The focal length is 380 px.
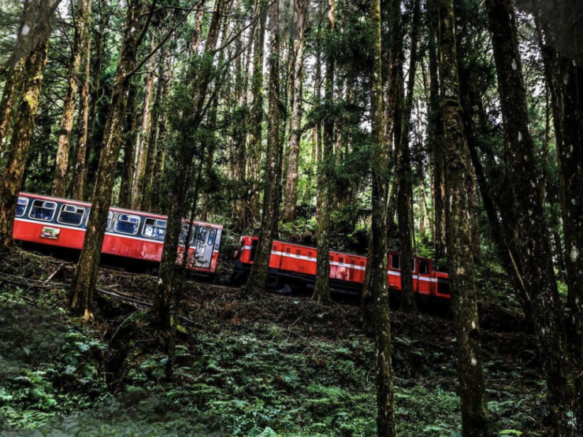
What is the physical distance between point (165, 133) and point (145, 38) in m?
7.40

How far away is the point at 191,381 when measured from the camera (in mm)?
6563

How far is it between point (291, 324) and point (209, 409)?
508 centimetres

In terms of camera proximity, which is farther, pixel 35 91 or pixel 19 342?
pixel 35 91

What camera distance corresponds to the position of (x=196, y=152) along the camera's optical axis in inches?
294

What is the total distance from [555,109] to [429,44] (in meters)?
5.67

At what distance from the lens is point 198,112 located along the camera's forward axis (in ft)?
24.5

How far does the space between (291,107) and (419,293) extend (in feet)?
33.4

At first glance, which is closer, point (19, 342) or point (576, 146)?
point (576, 146)

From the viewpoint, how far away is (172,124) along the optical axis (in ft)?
25.2

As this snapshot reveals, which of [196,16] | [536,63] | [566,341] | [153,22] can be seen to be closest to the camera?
[566,341]

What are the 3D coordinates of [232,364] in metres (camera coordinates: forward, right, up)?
(7.43, -1.15, -2.85)

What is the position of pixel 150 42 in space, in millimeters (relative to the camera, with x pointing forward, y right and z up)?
(18480, -6937, 8610)

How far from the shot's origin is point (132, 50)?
8.09 meters

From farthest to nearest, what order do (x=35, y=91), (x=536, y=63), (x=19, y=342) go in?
(x=35, y=91) > (x=536, y=63) > (x=19, y=342)

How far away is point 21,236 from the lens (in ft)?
43.6

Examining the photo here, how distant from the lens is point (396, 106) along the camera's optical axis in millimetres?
10846

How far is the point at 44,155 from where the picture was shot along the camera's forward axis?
815 inches

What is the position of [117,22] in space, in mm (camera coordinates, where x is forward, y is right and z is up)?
(19870, -9176, 10355)

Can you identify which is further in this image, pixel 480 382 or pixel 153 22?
pixel 153 22

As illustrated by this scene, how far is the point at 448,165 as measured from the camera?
16.9 feet

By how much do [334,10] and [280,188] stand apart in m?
8.77

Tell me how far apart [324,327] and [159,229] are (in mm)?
7283
